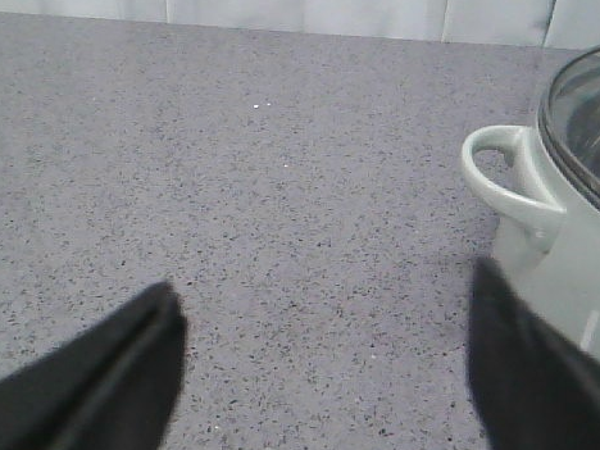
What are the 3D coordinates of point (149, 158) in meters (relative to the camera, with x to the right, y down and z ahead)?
(-0.123, -0.055, 0.522)

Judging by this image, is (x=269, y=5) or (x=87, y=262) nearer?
(x=87, y=262)

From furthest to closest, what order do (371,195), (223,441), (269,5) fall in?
(269,5)
(371,195)
(223,441)

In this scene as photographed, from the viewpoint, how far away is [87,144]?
1.771 ft

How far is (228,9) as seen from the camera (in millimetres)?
731

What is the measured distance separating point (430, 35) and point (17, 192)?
47.2 centimetres

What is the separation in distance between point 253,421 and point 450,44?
1.741 feet

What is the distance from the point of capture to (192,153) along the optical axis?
52.7 centimetres

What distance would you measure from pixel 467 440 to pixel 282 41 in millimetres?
518

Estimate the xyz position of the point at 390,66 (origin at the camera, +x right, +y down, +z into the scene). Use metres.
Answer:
(0.097, -0.171, 0.664)

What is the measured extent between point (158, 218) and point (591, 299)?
0.302 m

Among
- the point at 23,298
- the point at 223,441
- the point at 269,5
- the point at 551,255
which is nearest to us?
the point at 551,255

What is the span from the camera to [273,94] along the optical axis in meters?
0.612

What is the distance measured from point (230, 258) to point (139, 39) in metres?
0.392

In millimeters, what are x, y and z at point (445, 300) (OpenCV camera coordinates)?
(91, 47, 393)

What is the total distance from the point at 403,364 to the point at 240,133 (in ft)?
0.909

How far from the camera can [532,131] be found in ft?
0.991

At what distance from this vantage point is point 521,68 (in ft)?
2.167

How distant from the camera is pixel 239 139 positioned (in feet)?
1.790

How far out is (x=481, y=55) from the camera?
68.7 cm

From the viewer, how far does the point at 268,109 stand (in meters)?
0.589

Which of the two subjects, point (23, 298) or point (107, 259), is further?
point (107, 259)

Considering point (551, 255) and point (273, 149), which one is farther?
point (273, 149)
